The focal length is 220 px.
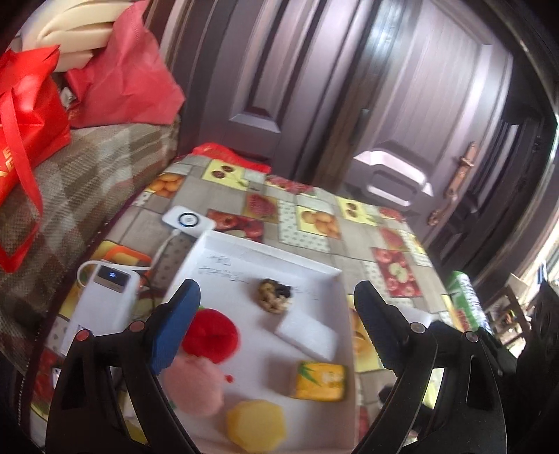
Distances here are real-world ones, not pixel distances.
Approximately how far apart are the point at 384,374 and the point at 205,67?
979 mm

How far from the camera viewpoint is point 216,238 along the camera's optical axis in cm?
34.5

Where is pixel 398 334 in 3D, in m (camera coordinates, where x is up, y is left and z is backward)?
(-0.041, -0.047, -0.066)

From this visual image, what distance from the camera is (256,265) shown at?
364mm

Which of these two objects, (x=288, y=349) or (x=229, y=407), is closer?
(x=229, y=407)

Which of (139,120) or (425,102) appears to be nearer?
(139,120)

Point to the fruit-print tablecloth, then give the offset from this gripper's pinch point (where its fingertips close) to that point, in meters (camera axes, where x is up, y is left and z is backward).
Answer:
(314,217), offset (0.063, -0.101, -0.423)

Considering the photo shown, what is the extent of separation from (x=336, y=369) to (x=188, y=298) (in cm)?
23.2

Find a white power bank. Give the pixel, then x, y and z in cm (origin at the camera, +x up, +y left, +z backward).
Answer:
(105, 297), at (-8.4, 20.8, -19.0)

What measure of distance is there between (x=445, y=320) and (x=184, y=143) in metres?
1.003

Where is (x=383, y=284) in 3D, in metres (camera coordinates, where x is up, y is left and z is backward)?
(-0.128, -0.243, -0.435)

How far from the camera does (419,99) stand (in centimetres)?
64.3

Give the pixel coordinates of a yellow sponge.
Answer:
(257, 431)

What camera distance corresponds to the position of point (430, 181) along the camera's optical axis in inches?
34.33

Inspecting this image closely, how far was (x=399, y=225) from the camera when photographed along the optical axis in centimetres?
66.0

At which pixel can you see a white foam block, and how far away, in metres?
(307, 335), 0.270 metres

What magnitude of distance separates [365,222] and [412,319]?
359mm

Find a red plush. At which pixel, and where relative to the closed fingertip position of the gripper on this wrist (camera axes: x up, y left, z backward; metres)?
[211,335], offset (-0.083, 0.070, -0.075)

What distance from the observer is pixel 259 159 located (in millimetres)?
878

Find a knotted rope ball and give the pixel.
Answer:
[274,295]

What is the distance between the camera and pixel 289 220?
50.3 cm

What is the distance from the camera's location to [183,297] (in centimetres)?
9.1
